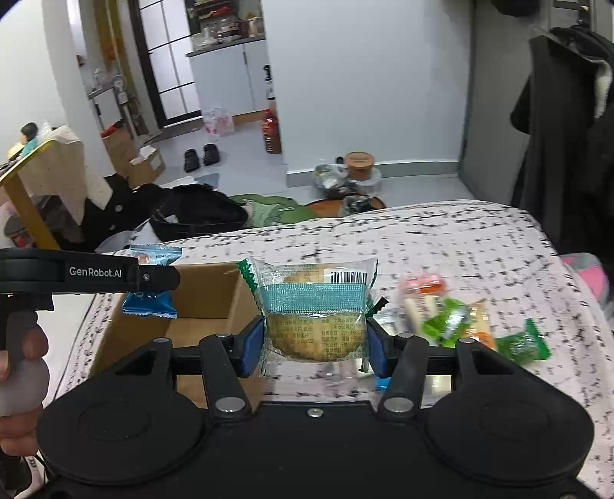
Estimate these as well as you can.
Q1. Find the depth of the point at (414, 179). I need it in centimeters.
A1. 137.5 cm

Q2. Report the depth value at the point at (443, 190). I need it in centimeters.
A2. 129.4 cm

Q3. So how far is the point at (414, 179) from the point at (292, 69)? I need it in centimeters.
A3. 80.2 cm

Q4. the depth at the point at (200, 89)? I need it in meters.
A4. 2.026 m

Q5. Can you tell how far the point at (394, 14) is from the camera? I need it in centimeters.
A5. 85.4 cm

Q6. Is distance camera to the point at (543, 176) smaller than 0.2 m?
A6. no

